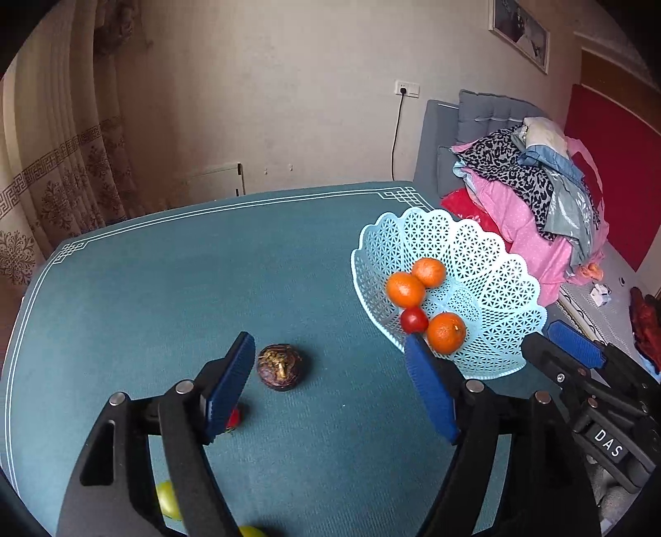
Is it point (223, 160) or the light blue lattice basket at (496, 264) that's farther from the camera? Tell me briefly. Point (223, 160) is the more distant one.
Does point (467, 178) fall at a range of less than 260 centimeters from the camera? Reply YES or NO. YES
How far away does the teal tablecloth at (165, 298) sit from the point where this was shot, in centimeters? Tell me briefly. Estimated at 24.8 centimeters.
Can you see whether the dark brown round fruit at (280, 367) or the red cherry tomato at (414, 320) is farther from the camera? Tell me briefly. The red cherry tomato, it's more distant.
Is point (258, 253) more than 44 centimeters from where the picture was taken? Reply YES or NO. NO
Identify whichever of point (467, 406) and point (254, 70) lies farther from the camera. Tell me briefly. Point (254, 70) is further away.
How far is point (439, 86) from me, looking through this camera, in centimeters? Tell me briefly. That's 119.5 centimeters.
From the viewpoint of this shot, is point (269, 291) under 10 centimeters away? Reply YES or NO. NO
